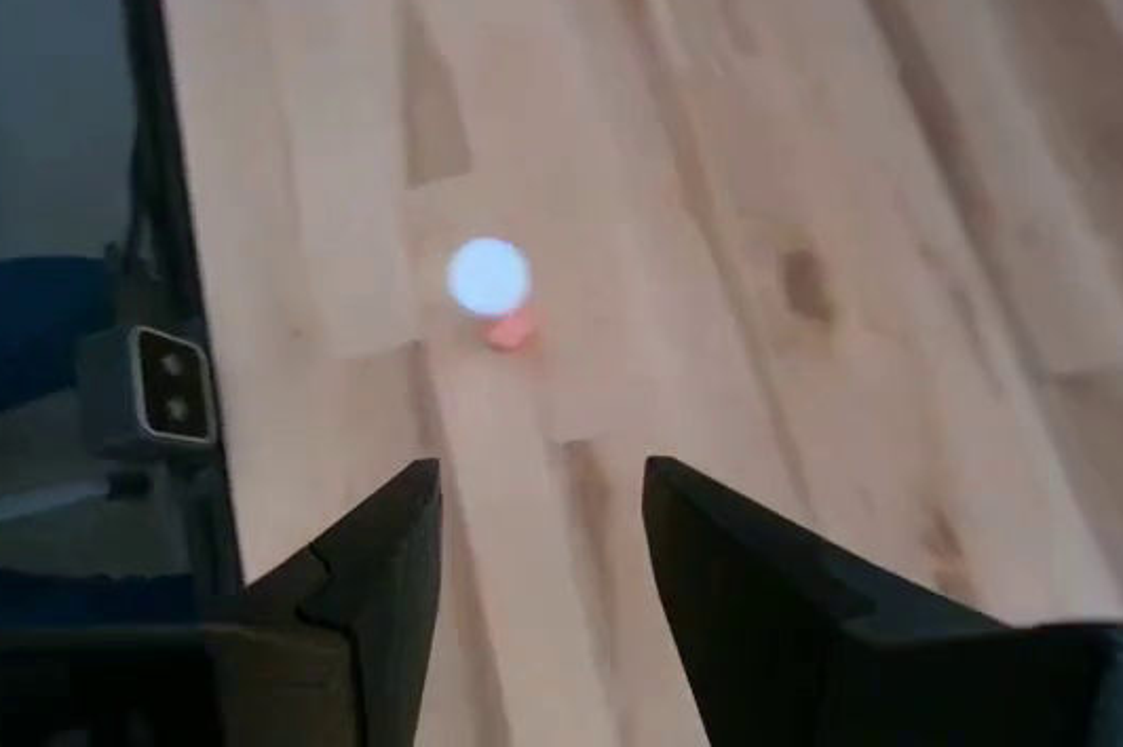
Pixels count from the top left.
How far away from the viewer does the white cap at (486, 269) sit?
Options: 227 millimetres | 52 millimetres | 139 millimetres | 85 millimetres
227 millimetres

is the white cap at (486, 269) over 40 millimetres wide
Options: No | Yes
No

